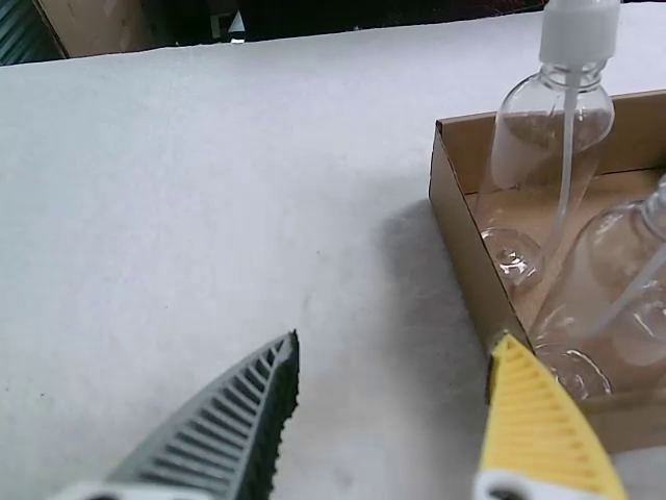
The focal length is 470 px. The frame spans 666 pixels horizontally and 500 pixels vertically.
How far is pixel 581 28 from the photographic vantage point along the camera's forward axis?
15.8 cm

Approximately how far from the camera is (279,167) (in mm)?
337

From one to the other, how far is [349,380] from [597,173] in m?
0.207

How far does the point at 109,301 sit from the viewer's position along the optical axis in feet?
0.898

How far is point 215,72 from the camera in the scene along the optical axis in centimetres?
43.0

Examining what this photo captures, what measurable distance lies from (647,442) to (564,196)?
108 mm

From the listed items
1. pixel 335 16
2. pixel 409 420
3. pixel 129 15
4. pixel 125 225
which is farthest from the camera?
pixel 129 15

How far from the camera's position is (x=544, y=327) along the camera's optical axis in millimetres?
209

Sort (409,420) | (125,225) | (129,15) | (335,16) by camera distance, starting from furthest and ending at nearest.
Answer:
(129,15), (335,16), (125,225), (409,420)

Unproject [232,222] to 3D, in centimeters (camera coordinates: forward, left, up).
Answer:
(30.6, 6.6, 1.9)

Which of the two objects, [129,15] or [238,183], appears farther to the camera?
[129,15]

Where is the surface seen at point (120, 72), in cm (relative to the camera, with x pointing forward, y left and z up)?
(44.4, 20.1, 16.8)

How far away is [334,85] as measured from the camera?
0.398m

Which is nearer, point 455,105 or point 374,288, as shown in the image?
point 374,288

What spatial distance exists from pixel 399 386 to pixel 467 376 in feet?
0.110

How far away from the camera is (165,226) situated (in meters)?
0.309

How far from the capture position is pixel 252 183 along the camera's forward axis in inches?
12.92

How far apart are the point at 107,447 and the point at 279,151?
0.219m

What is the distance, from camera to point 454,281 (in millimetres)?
263

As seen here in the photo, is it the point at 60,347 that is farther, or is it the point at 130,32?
the point at 130,32

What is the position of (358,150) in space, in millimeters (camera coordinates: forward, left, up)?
(341, -18, 74)

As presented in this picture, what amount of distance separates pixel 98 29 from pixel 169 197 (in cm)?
108.2

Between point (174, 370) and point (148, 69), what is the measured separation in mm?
321
